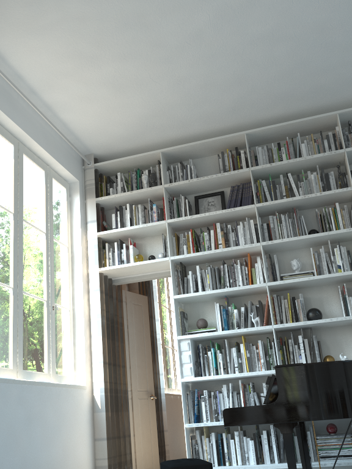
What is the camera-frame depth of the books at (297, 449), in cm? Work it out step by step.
Edge pixels: (295, 435), (299, 463)
Actual size across the view ≈ 22.8 cm
Apparent size = √((299 − 295)² + (463 − 435)²) = 28 px
Focal length ≈ 540 px
Distance = focal length × actual size ÷ apparent size = 540 × 22.8 ÷ 28 = 439.7 cm
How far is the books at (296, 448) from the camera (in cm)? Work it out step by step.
Edge pixels: (294, 429), (299, 463)
Actual size across the view ≈ 28.3 cm
Apparent size = √((299 − 294)² + (463 − 429)²) = 34 px
Distance = focal length × actual size ÷ apparent size = 540 × 28.3 ÷ 34 = 449.5 cm
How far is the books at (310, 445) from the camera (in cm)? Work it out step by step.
Edge pixels: (307, 431), (312, 462)
Actual size across the view ≈ 26.1 cm
Apparent size = √((312 − 307)² + (462 − 431)²) = 31 px
Distance = focal length × actual size ÷ apparent size = 540 × 26.1 ÷ 31 = 454.6 cm
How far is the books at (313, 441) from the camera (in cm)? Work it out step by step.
Edge pixels: (311, 422), (319, 466)
Actual size across the view ≈ 36.6 cm
Apparent size = √((319 − 311)² + (466 − 422)²) = 45 px
Distance = focal length × actual size ÷ apparent size = 540 × 36.6 ÷ 45 = 439.2 cm
